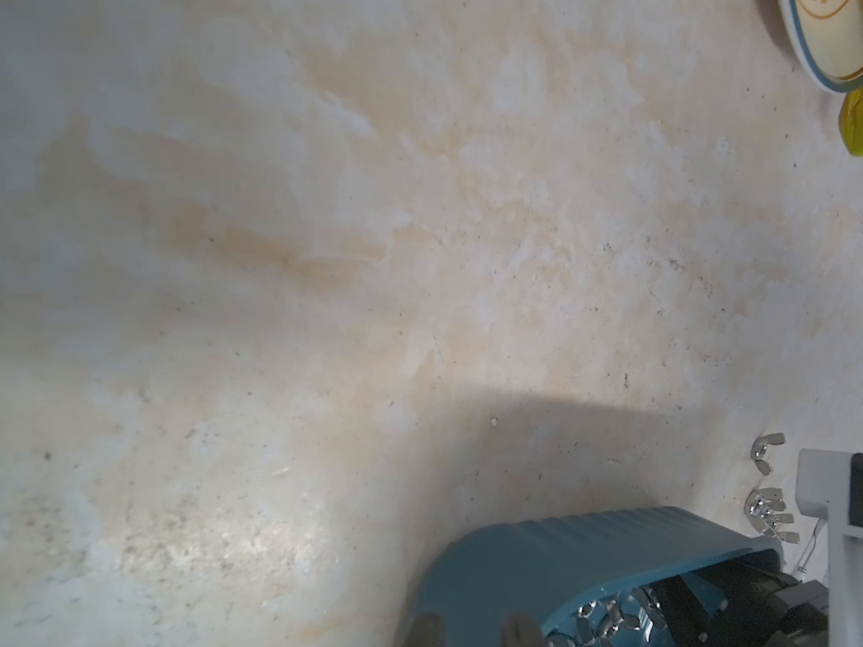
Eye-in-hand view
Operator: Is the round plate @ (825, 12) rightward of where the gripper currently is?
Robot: yes
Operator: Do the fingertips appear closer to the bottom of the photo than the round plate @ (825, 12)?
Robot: yes
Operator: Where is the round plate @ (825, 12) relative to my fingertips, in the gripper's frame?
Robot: right 20.1 cm, then up 14.7 cm, then forward 23.1 cm
